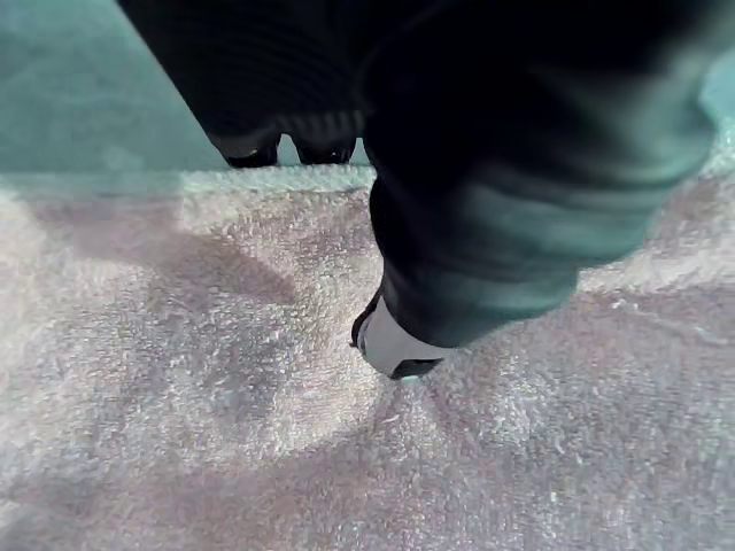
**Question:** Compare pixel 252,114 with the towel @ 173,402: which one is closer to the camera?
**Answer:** Pixel 252,114 is closer.

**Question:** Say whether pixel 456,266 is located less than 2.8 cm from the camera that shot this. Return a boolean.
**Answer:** False

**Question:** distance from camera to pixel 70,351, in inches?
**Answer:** Around 5.9 in.

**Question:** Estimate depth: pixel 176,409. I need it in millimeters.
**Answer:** 147 mm or so.

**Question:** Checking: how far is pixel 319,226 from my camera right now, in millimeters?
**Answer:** Close to 152 mm.

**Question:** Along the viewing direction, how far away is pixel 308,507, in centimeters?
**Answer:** Looks like 13.5 cm.

